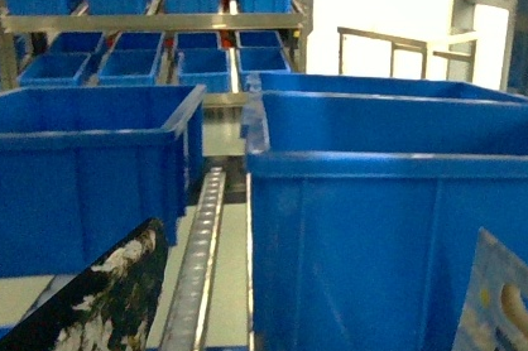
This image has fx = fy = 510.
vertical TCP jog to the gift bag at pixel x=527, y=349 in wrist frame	16.3 cm down
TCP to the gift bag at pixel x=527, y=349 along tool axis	8.7 cm
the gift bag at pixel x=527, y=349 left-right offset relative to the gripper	8.8 cm right
